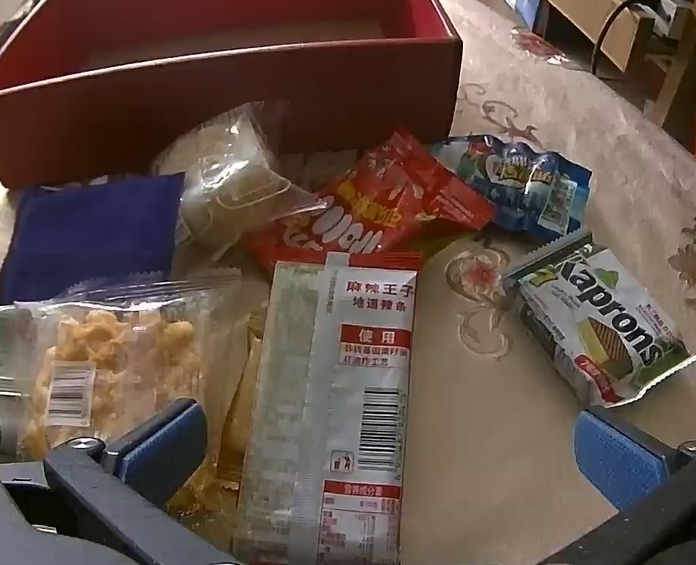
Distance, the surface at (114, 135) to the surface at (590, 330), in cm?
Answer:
25.6 cm
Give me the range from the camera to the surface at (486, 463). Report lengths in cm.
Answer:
20.2 cm
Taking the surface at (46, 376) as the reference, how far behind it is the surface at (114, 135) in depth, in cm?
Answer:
9.4 cm
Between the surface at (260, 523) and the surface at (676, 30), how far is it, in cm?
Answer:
46.9 cm
